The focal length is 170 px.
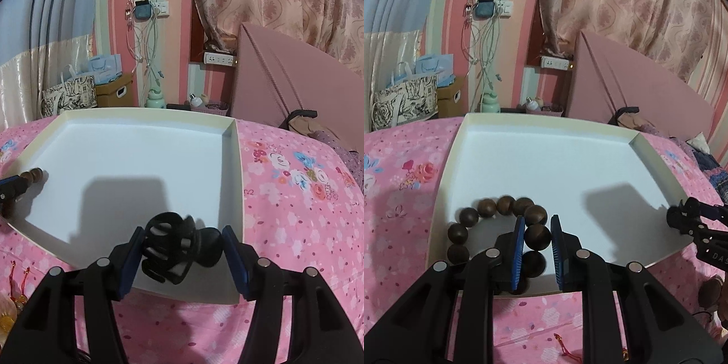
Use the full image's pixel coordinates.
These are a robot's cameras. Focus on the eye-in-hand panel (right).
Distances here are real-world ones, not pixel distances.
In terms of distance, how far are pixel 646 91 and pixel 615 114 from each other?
1.027 feet

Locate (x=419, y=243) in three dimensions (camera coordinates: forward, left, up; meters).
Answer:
(0.124, 0.118, -0.059)

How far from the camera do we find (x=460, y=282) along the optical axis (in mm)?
60

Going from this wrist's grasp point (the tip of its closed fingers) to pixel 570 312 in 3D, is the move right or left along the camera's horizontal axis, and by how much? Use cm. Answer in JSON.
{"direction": "right", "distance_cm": 2.9}

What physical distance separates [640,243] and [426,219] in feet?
0.779

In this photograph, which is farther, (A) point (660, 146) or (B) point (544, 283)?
(A) point (660, 146)

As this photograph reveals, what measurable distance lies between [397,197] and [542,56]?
859 mm

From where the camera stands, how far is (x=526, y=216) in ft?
0.471

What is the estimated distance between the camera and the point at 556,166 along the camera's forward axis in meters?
0.234

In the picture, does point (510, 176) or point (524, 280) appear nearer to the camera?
point (524, 280)

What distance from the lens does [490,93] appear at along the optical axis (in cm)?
77.3

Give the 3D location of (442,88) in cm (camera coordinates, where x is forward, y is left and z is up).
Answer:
(49.8, 38.5, 35.5)

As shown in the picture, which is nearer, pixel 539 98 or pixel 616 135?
pixel 616 135

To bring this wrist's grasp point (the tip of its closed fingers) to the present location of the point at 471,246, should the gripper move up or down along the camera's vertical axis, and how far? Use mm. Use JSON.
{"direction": "down", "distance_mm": 25}

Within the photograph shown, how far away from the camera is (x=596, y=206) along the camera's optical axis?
200mm

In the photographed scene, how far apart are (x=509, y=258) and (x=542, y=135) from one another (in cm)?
23.1

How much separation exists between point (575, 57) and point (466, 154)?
78.0 centimetres

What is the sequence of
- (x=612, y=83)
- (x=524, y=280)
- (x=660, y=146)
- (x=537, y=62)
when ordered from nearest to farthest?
1. (x=524, y=280)
2. (x=660, y=146)
3. (x=537, y=62)
4. (x=612, y=83)

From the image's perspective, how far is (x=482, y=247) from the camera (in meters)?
0.138

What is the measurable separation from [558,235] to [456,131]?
0.778ft

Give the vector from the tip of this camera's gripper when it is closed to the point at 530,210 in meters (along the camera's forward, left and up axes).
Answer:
(0.015, 0.006, 0.009)

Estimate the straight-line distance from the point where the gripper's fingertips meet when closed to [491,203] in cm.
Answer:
5.1

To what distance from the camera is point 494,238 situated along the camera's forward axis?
0.147 m

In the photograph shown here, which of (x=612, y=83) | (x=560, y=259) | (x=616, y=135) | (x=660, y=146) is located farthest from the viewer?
(x=612, y=83)

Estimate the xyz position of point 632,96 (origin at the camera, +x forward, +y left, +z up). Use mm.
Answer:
(865, -529, 514)

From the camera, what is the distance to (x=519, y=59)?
70.7 cm

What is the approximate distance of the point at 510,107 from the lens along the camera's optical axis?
0.892 meters
